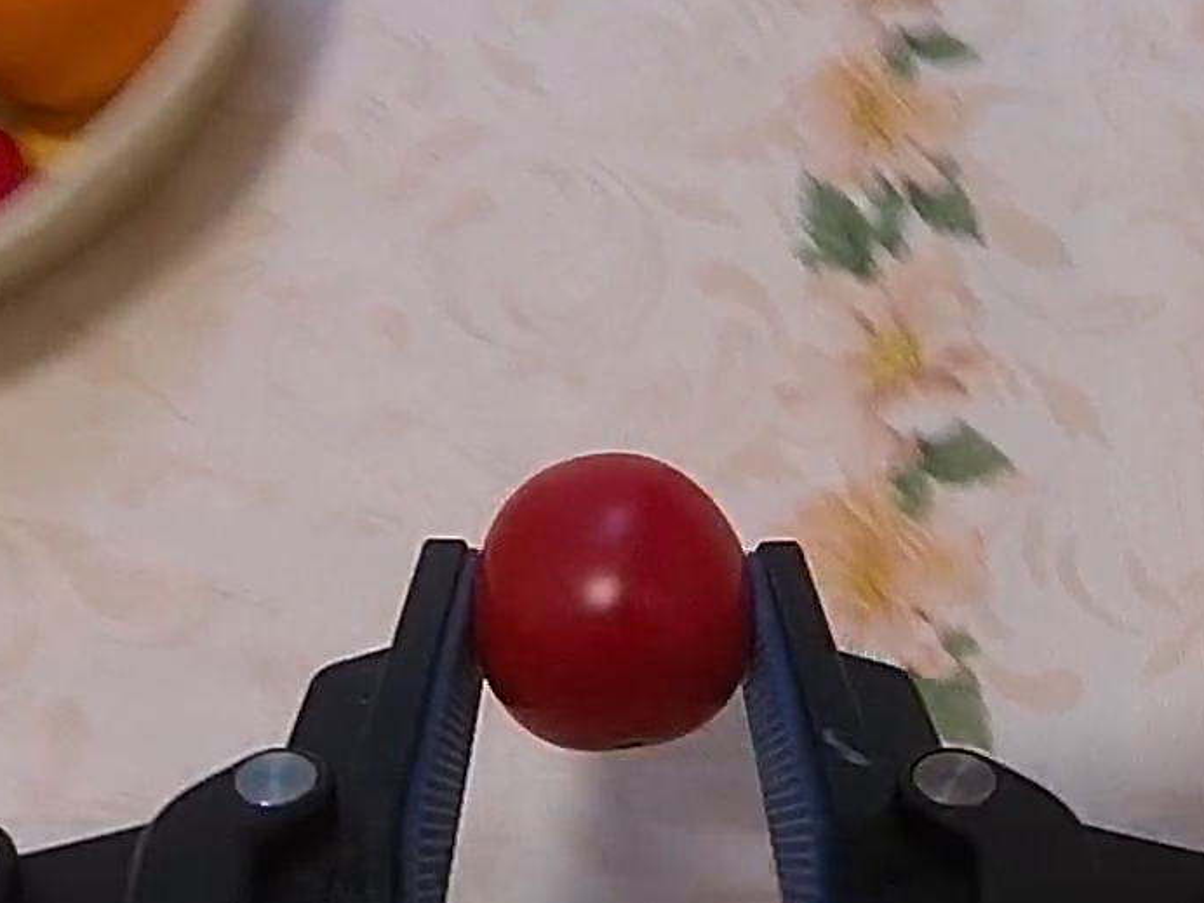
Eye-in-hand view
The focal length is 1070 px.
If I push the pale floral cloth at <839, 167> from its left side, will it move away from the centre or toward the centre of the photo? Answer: Away from the centre
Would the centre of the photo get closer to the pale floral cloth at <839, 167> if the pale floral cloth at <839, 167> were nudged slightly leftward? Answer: Yes
